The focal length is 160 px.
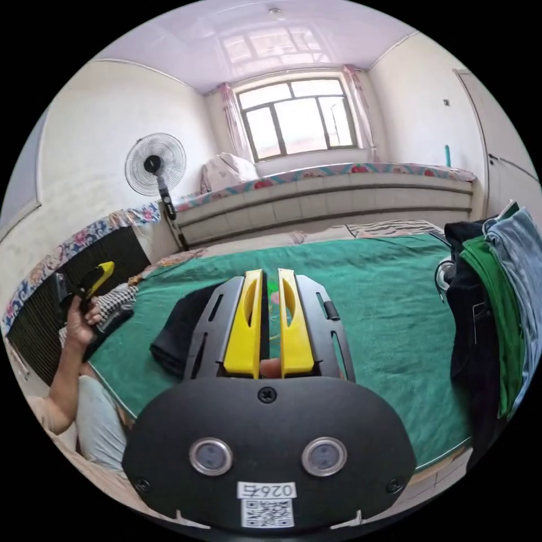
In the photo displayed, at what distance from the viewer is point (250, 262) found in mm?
631

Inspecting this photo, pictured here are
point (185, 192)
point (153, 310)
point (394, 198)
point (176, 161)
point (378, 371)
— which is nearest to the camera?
point (378, 371)

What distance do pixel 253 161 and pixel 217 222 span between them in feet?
7.04

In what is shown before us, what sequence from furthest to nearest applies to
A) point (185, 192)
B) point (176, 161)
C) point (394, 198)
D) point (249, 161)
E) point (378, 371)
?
point (249, 161), point (185, 192), point (394, 198), point (176, 161), point (378, 371)

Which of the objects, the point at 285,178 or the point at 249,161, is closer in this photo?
the point at 285,178

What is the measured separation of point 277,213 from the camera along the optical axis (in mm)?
1256

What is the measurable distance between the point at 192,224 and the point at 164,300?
3.376ft

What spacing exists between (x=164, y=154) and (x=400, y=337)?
1.40 metres

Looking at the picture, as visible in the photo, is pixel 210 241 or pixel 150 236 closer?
pixel 150 236

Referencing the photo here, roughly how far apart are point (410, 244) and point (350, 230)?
298 mm

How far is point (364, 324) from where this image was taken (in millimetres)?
295

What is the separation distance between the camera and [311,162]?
8.255ft

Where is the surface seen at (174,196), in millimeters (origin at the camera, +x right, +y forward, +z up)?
(-1128, 1516, 897)

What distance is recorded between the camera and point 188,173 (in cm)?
173.5

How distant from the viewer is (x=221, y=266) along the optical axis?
66.8 cm

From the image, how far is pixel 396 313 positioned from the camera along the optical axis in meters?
0.29

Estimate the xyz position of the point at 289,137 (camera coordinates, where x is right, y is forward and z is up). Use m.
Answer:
(0.342, 2.405, 2.645)

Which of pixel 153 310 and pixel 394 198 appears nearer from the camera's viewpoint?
pixel 153 310

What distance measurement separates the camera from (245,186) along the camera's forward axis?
1.14m

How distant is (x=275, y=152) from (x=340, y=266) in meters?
3.17

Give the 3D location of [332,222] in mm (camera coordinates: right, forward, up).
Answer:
(495, 1223, 432)

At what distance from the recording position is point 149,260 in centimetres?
104.4

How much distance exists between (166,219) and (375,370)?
1784 millimetres
